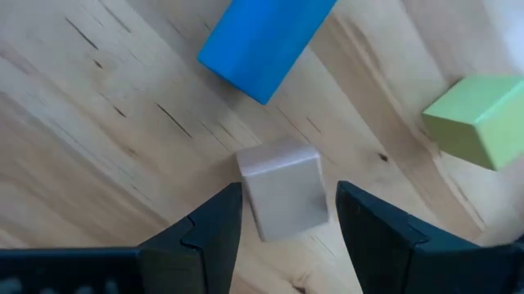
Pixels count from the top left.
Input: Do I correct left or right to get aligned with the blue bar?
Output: left
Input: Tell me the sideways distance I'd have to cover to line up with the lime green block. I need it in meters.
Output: right 0.077 m
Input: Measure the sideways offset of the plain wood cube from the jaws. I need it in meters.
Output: left 0.005 m
